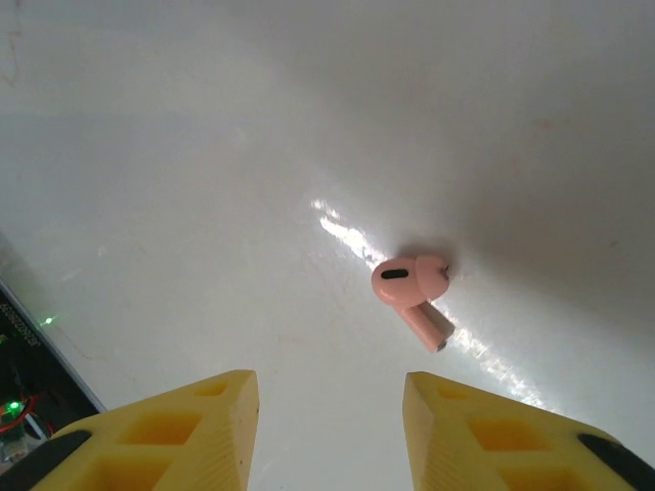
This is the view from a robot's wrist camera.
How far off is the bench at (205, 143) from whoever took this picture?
0.154 m
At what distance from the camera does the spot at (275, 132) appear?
0.136 m
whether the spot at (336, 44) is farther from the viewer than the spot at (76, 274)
No
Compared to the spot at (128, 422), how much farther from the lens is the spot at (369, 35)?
0.046 m
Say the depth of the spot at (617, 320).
0.101 m
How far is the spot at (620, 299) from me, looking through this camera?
0.099 m
